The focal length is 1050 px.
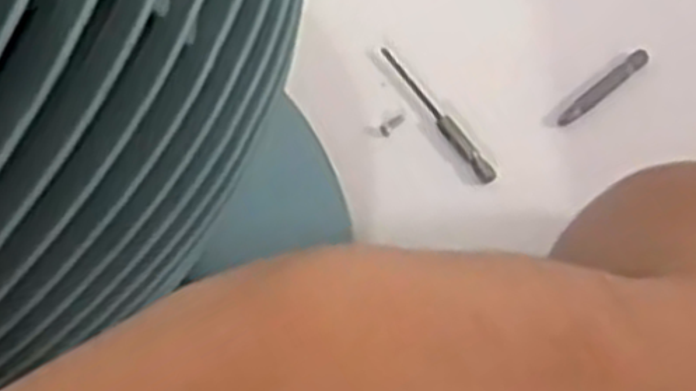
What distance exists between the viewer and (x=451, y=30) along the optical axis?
449mm

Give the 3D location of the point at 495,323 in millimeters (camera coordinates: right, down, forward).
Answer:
(14, 12, 99)

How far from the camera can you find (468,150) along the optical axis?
0.427m

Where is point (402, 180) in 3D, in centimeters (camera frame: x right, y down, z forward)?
(2.2, -0.6, 43.0)

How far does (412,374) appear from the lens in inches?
3.43

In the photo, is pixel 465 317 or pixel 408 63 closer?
pixel 465 317

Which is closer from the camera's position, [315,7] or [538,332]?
[538,332]

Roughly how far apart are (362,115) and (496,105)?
5.7 centimetres

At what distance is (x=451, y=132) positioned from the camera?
43.0 cm

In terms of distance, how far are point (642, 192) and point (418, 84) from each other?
151 millimetres

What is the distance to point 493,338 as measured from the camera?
0.317 ft

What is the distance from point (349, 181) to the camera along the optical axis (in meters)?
0.432

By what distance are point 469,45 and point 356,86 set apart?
0.171 feet

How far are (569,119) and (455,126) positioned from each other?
47 millimetres

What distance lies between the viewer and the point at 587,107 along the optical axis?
0.429m

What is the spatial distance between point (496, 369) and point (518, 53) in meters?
0.366

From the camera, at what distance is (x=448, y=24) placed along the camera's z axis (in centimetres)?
44.9

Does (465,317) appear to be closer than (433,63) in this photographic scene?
Yes

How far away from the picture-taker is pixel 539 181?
42.4 centimetres

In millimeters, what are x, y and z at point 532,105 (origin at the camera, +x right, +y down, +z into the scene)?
(78, -38, 438)

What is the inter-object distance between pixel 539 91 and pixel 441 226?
0.244ft
